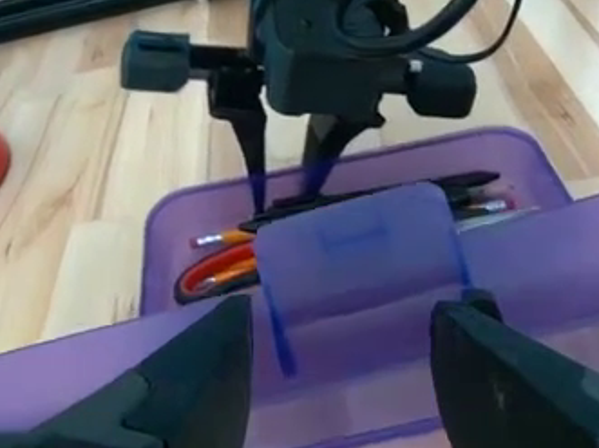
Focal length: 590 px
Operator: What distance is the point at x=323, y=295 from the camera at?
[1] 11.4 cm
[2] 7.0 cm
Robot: [1] 11.4 cm
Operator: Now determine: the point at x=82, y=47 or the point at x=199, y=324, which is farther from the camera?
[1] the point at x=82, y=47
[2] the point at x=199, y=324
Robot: [1] the point at x=82, y=47
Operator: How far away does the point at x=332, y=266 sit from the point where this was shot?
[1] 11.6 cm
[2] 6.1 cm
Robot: [1] 11.6 cm
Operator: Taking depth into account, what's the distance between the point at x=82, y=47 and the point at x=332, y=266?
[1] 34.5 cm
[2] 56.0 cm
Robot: [2] 56.0 cm
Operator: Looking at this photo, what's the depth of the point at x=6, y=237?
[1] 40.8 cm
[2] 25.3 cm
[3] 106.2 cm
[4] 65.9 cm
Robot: [1] 40.8 cm
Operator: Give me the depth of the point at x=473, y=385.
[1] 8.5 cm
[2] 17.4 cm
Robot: [1] 8.5 cm
